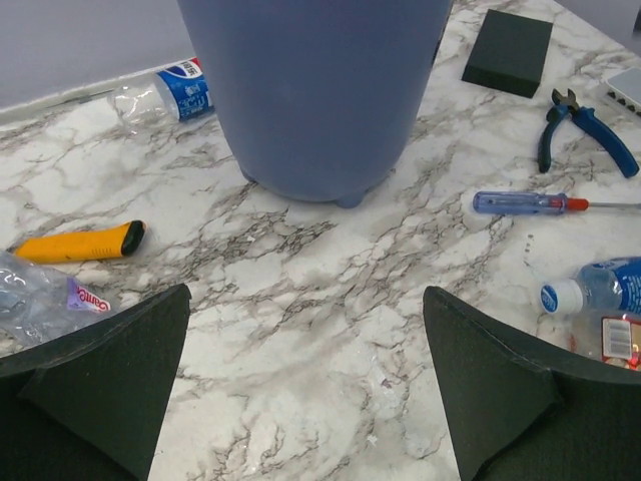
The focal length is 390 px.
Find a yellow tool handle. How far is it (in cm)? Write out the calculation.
Position in the image: (121, 241)
Edge pixels: (21, 257), (143, 236)
Span in pixels = sqrt((143 - 21)^2 + (257 - 236)^2) = 124 px
True span: about 12.1 cm
Depth = focal length * true span / span in pixels = 390 * 12.1 / 124 = 38.1 cm
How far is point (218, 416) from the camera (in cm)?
32.3
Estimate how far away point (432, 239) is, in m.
0.41
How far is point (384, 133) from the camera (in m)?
0.34
